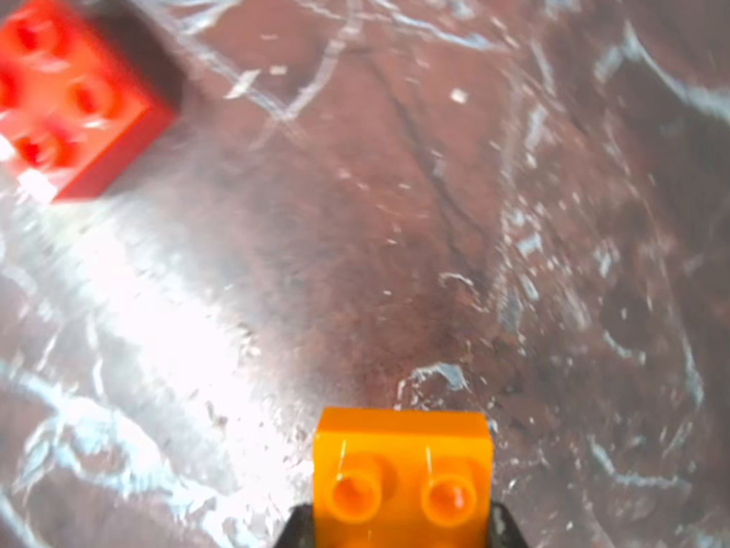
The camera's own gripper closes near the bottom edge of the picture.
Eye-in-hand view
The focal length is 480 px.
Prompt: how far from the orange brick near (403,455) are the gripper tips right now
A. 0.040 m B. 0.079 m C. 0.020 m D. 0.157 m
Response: C

